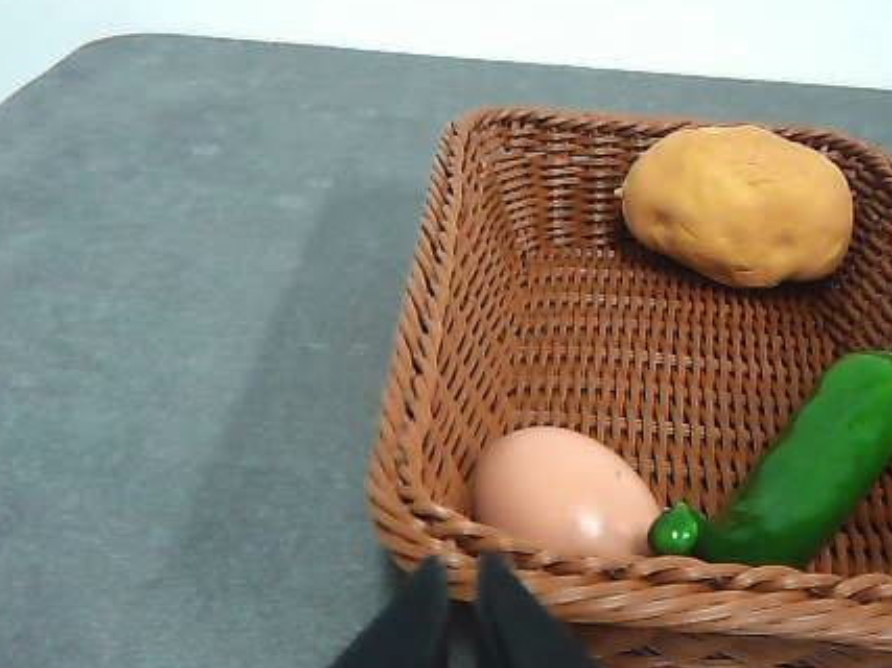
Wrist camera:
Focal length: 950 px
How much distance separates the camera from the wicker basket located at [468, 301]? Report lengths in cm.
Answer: 31.7 centimeters
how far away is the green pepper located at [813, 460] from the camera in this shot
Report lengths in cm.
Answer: 27.2 centimeters
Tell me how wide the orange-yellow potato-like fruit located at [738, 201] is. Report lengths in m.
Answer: 0.063 meters
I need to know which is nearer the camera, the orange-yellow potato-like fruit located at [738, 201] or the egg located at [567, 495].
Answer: the egg
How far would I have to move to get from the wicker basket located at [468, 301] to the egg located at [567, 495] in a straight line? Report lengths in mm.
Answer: 97 millimeters
